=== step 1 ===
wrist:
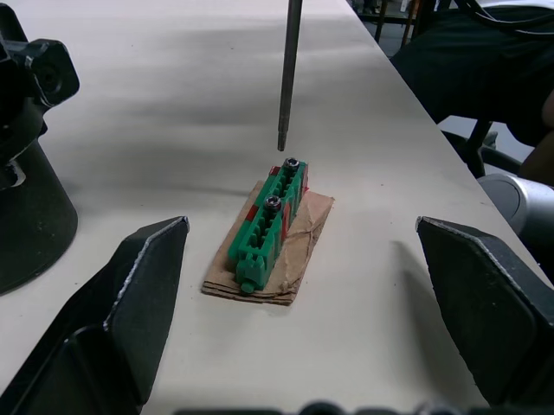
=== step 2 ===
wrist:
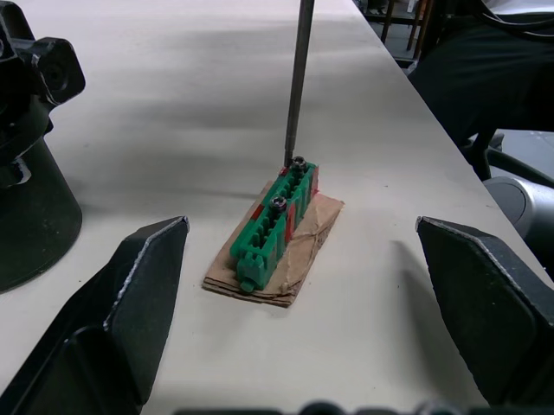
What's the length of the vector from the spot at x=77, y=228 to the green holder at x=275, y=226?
Looks like 2.7 inches.
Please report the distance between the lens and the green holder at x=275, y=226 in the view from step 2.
3.8 inches.
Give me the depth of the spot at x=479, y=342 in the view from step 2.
It's about 2.8 inches away.
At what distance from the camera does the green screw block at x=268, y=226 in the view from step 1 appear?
It's about 4.0 inches away.
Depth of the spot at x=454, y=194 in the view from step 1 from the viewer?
5.3 inches.
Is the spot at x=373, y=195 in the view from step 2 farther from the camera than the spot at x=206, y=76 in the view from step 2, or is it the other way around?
It's the spot at x=206, y=76 in the view from step 2.
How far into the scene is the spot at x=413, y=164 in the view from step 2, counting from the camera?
Looks like 5.9 inches.
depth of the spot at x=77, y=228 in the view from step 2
I'd estimate 4.5 inches.
